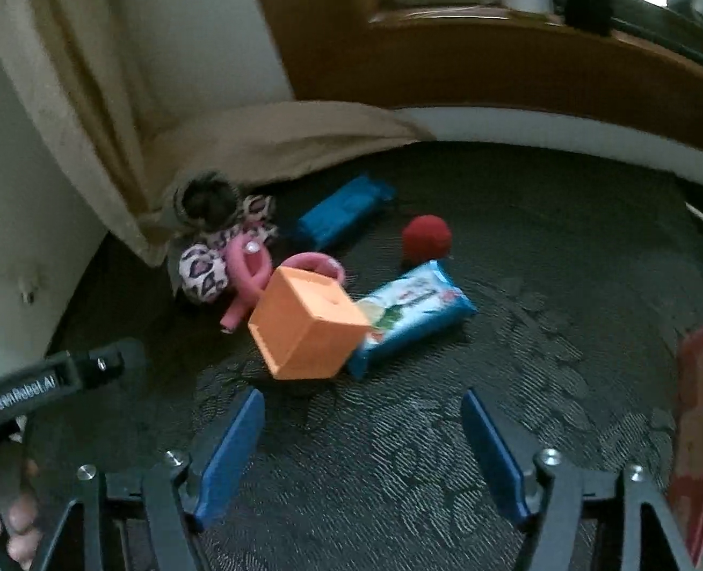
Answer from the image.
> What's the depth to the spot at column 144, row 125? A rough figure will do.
Somewhere near 37 cm.
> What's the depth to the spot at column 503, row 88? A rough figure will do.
That's 29 cm.
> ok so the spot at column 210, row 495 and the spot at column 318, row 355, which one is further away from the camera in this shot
That's the spot at column 318, row 355.
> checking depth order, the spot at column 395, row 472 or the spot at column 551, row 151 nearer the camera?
The spot at column 395, row 472 is nearer.
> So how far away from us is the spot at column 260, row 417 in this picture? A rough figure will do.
It's 11 cm away.
